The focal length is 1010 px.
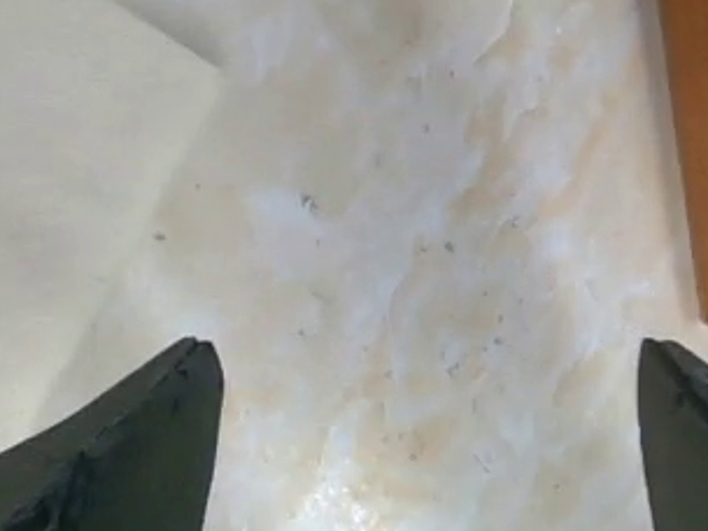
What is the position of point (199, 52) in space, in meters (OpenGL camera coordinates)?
(-0.036, 0.051, -0.240)

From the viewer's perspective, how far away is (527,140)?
0.319 meters

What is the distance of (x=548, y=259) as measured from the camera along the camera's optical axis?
0.339 meters

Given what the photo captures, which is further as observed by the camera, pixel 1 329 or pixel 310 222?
pixel 310 222

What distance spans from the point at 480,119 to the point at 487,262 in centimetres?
4.7

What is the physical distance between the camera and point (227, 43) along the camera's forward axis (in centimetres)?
24.4

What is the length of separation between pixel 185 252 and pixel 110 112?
40 mm

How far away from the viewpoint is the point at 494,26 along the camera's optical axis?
0.298 meters

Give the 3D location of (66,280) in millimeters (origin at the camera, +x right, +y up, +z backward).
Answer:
(-65, -3, -234)

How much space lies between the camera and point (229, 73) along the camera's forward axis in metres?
0.247

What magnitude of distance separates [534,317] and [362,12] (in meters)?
0.128

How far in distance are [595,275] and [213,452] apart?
0.758 ft

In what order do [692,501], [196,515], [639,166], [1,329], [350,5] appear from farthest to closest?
[639,166], [350,5], [1,329], [196,515], [692,501]

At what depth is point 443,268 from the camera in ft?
1.013

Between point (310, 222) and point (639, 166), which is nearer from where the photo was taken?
point (310, 222)

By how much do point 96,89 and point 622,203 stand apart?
20.3cm

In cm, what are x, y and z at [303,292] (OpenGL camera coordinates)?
(-1.3, -0.7, -27.7)

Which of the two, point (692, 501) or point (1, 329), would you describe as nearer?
point (692, 501)

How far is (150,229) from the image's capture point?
244 mm

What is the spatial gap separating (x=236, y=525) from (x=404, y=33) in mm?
143

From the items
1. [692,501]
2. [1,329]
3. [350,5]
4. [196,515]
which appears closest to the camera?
[692,501]

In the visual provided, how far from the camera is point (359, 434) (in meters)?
0.303

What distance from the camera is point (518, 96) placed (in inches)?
12.24
